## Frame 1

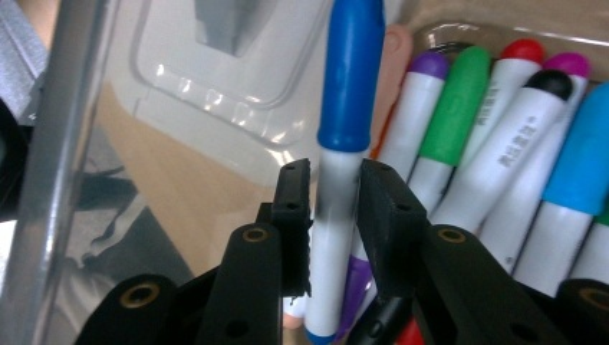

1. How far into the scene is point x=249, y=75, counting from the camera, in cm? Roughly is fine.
17 cm.
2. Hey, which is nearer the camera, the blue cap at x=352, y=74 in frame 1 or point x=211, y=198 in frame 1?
The blue cap at x=352, y=74 in frame 1.
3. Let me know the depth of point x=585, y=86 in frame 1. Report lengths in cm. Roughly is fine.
11 cm.
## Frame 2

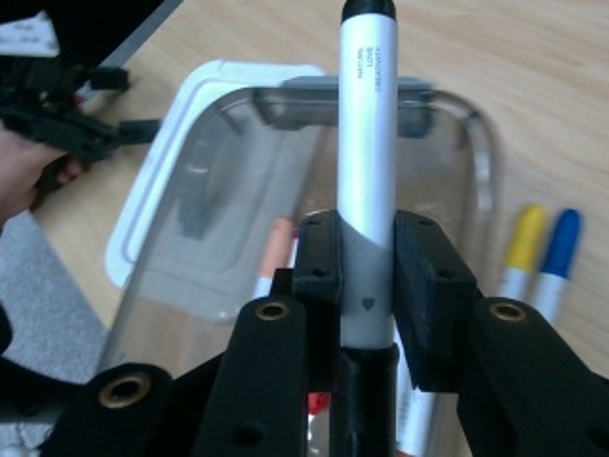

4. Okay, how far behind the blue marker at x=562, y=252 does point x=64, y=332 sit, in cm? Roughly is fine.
95 cm.
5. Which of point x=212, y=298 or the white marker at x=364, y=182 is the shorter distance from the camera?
The white marker at x=364, y=182.
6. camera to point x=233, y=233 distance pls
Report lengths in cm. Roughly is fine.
35 cm.
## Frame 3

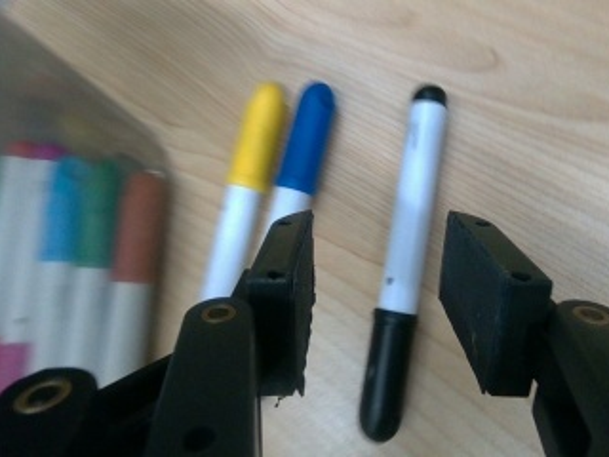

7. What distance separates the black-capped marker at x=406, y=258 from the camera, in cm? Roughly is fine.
15 cm.
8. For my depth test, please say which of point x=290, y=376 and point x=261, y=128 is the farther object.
Point x=261, y=128.
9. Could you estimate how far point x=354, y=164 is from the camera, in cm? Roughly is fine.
18 cm.
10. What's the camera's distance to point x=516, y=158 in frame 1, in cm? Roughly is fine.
11 cm.
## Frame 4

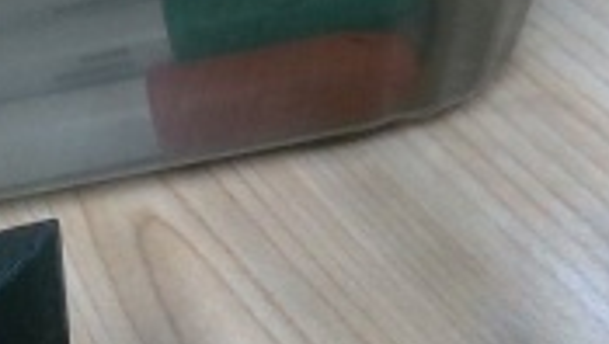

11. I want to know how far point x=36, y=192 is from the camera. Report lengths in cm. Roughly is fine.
14 cm.
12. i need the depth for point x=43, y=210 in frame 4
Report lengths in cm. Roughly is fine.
14 cm.
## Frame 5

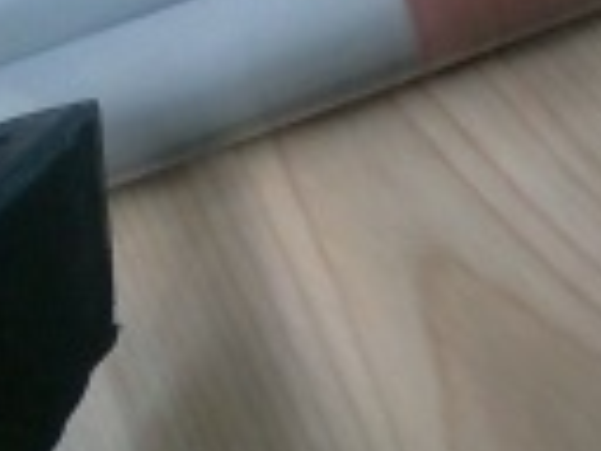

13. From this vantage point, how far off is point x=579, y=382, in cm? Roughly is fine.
11 cm.
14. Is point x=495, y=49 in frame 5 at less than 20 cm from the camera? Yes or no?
Yes.
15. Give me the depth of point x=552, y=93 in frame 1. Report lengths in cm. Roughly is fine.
10 cm.
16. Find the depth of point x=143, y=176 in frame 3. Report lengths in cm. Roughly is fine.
18 cm.
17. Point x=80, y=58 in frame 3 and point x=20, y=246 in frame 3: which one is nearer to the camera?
Point x=20, y=246 in frame 3.
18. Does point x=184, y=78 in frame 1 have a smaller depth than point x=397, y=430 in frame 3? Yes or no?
No.
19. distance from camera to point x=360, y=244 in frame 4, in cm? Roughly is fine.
13 cm.
